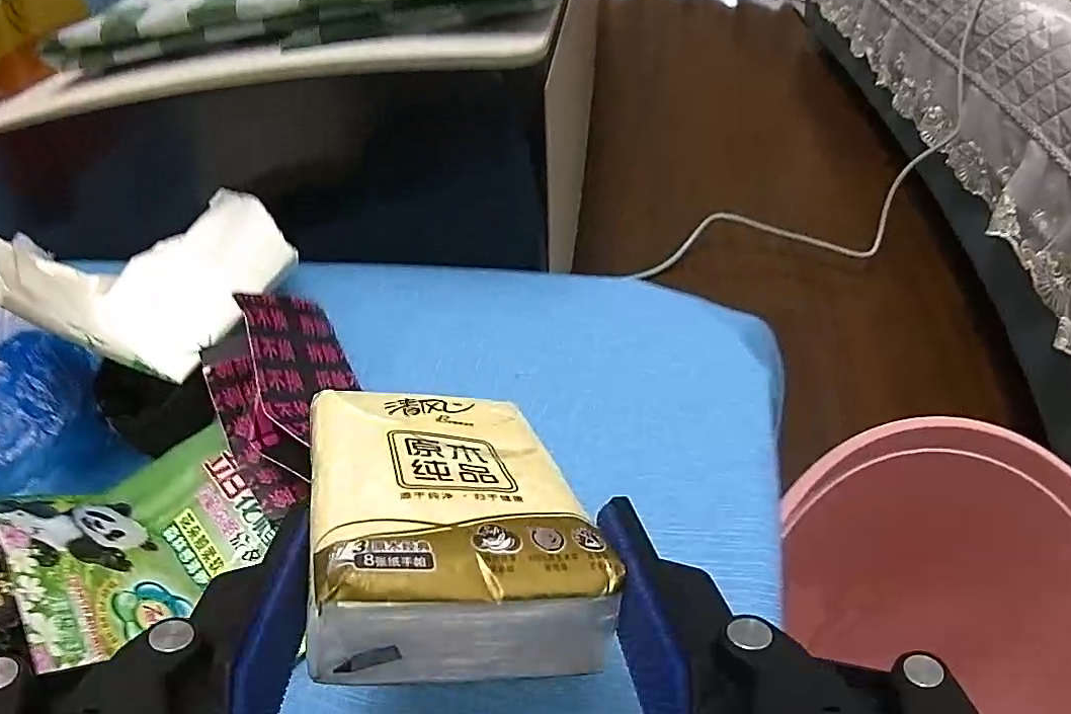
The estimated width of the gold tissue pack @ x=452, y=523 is 5.1 centimetres.
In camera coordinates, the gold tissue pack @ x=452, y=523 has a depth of 10.4 centimetres.
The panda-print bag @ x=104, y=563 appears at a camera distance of 15.7 centimetres.
